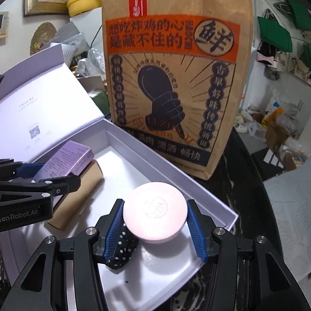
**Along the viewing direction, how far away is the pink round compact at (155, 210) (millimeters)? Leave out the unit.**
102

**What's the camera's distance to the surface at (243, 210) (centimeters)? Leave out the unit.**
16.0

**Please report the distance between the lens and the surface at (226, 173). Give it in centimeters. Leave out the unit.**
20.4

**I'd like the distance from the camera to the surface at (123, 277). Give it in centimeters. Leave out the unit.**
11.0

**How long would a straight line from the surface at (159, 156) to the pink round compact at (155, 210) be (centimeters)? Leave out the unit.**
6.4

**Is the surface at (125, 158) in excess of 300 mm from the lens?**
no

